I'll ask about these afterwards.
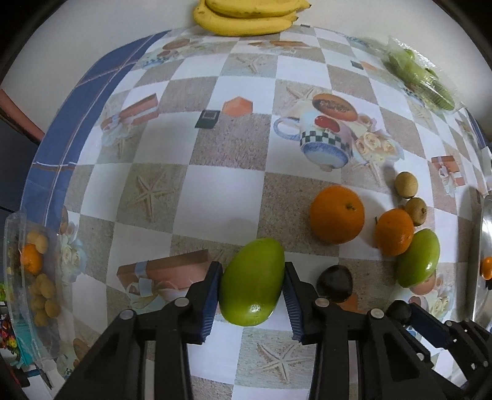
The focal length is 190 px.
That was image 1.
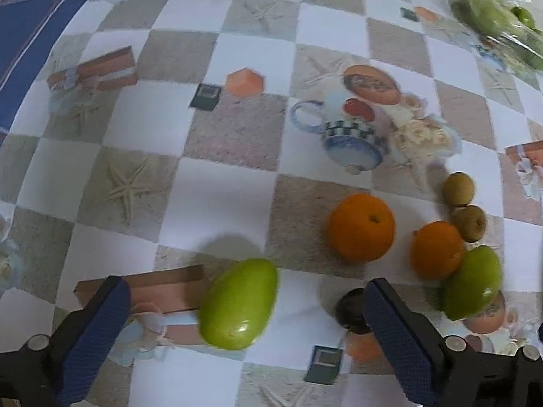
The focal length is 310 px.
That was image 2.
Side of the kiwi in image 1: right.
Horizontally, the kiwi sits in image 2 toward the right.
